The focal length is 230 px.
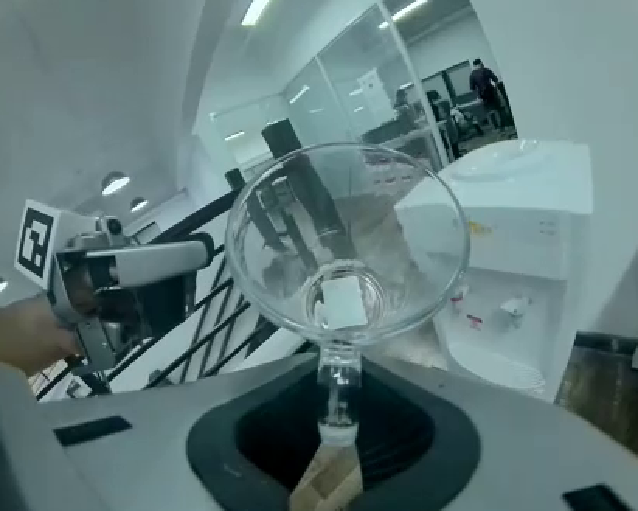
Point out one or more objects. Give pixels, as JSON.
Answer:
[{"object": "cup", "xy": [343, 241]}]

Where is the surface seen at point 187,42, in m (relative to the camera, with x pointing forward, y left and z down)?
(1.240, 1.030, -1.548)

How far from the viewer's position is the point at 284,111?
3678 millimetres

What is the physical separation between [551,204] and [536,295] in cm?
16.8

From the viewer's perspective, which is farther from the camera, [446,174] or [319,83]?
[319,83]

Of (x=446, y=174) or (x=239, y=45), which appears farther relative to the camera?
(x=239, y=45)

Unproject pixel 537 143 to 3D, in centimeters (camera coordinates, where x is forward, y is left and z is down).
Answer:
(27.6, -37.3, -18.8)

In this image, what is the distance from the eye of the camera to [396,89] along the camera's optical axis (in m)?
2.356

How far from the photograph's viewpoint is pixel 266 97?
11.391 ft

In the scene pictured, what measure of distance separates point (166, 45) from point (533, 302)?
2861 mm

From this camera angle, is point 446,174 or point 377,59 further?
point 377,59

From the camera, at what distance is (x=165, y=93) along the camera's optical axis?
7.074ft

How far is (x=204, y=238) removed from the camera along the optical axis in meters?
0.189

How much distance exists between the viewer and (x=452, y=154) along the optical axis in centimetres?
285.9

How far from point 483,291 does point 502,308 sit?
0.083 meters

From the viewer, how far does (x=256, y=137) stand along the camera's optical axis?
3570mm

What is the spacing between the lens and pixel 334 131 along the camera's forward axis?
3.363 meters

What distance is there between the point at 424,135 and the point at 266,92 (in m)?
2.720
